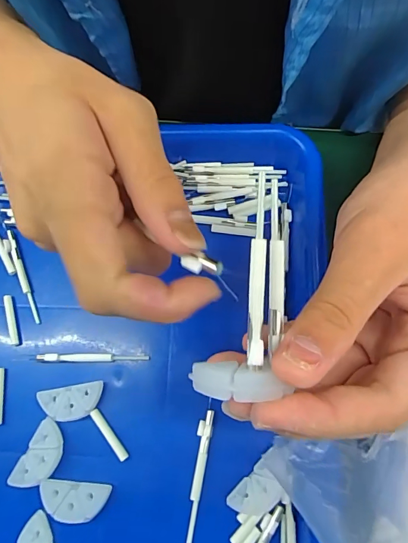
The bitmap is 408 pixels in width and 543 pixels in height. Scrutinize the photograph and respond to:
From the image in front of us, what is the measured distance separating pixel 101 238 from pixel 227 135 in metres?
0.162

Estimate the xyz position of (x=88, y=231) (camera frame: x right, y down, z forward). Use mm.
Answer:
(-40, -14, 135)

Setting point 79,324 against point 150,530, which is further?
point 79,324

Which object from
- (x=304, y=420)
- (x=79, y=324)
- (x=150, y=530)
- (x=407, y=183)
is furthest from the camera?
(x=79, y=324)

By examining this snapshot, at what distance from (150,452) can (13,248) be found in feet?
0.531

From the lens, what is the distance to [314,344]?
126 mm

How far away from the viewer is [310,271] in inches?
9.21

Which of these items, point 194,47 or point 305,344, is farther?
point 194,47

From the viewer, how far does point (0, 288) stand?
0.265 m

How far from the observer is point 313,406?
125 mm

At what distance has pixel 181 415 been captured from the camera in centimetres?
23.1

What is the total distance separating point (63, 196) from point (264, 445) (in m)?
0.171

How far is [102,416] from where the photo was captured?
0.233m

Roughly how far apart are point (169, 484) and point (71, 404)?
74mm

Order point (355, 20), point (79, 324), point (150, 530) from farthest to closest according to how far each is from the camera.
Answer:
point (79, 324), point (150, 530), point (355, 20)

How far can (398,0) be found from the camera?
0.180 metres

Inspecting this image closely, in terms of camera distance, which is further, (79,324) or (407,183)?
(79,324)

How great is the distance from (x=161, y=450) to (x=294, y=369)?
0.137 meters

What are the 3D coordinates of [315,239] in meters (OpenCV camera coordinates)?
(0.068, -0.020, 0.237)

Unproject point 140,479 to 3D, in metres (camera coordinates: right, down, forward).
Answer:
(-0.036, 0.118, 0.221)

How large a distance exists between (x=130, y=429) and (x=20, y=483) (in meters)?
0.066

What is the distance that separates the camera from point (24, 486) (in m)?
0.220

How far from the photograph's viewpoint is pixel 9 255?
0.267 meters
